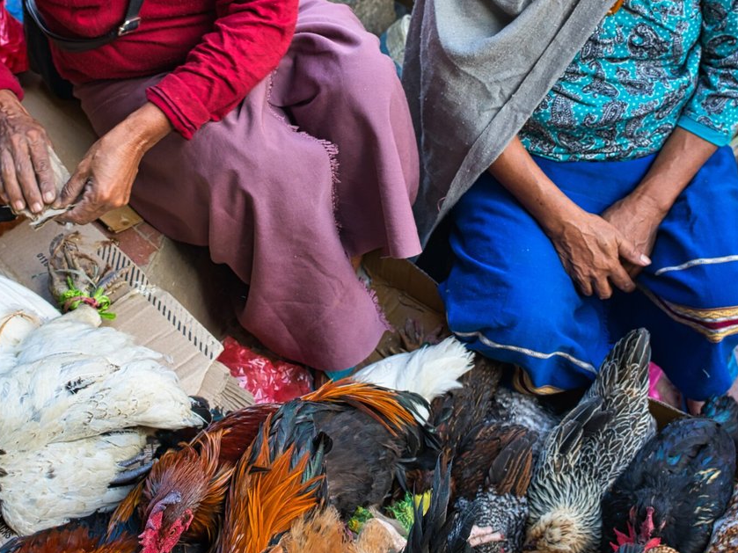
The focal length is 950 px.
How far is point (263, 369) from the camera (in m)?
2.93
